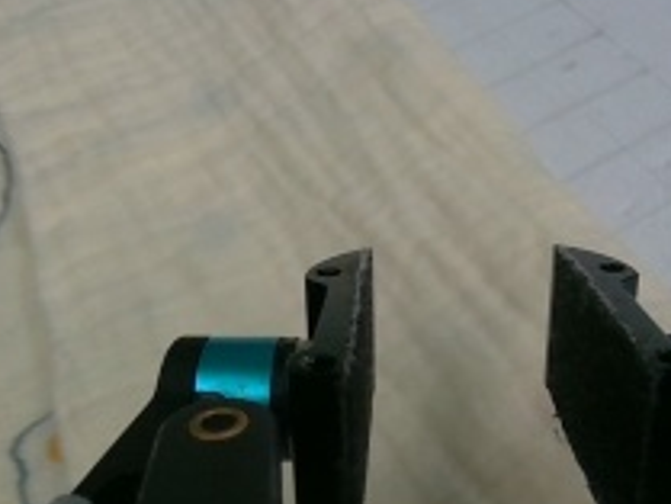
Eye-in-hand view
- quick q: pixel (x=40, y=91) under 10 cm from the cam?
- no
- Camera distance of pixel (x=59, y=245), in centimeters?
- ~18.9 cm
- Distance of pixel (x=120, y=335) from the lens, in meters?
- ~0.169 m
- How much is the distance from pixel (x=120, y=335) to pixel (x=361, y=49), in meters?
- ~0.110 m
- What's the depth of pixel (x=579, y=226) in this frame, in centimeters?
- ~16.4 cm
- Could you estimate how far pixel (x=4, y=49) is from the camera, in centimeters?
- ~24.3 cm
